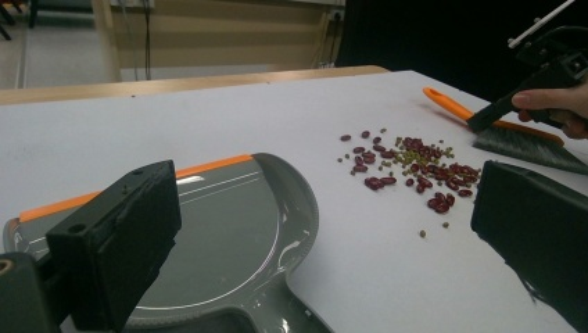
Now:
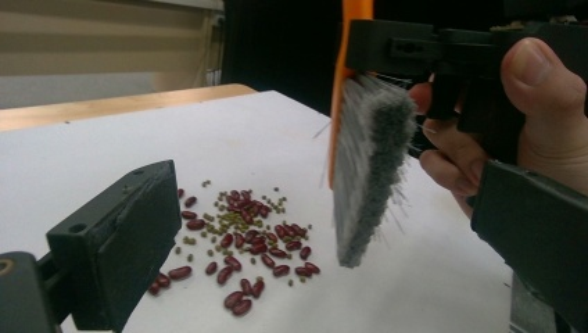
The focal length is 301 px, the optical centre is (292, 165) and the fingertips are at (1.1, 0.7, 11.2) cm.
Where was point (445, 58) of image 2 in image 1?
out of view
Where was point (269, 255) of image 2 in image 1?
[451, 182]
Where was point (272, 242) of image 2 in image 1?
[451, 174]
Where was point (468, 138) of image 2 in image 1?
out of view
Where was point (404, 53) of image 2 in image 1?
out of view
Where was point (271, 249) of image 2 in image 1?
[451, 178]
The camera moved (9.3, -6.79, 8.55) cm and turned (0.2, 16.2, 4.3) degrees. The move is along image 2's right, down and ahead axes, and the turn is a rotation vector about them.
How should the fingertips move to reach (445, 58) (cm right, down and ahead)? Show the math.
In image 1: out of view, so can't triangulate
Estimated depth ~ 14.1 cm
Right of the camera = (x - centre x) * depth / focal length = (445 - 292) * 14.1 / 301 = 7.2 cm
Down from the camera = (y - centre y) * depth / focal length = (58 - 165) * 14.1 / 301 = -5.0 cm
From the fingertips = (right, down, depth) - fingertips = (7.2, -5.0, 14.1) - (1.1, 0.7, 11.2) = (6.1, -5.7, 2.9) cm
Would closing now pinch that exact spot? no
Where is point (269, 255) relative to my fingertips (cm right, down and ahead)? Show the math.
In image 1: (451, 182)
Lens distortion: small
Corrected for the turn = (451, 182) rotated by (-0.2, -16.2, -4.3) degrees = (355, 174)
Disparity in x = 355 - 269 = 86 px
Pixels from centre = 355 - 292 = 63 px
Depth = (focal length * move right - pixels from centre * move ahead) / disparity = (301 * 9.3 - 63 * 8.55) / 86 = (2799.3 - 538.65) / 86 = 2260.65 / 86 = 26.3 cm
Right of the camera = (x - centre x) * depth / focal length = (269 - 292) * 26.3 / 301 = -2.0 cm
Down from the camera = (y - centre y) * depth / focal length = (255 - 165) * 26.3 / 301 = 7.9 cm
From the fingertips = (right, down, depth) - fingertips = (-2.0, 7.9, 26.3) - (1.1, 0.7, 11.2) = (-3.1, 7.2, 15.1) cm
Would closing now pinch that exact spot? no
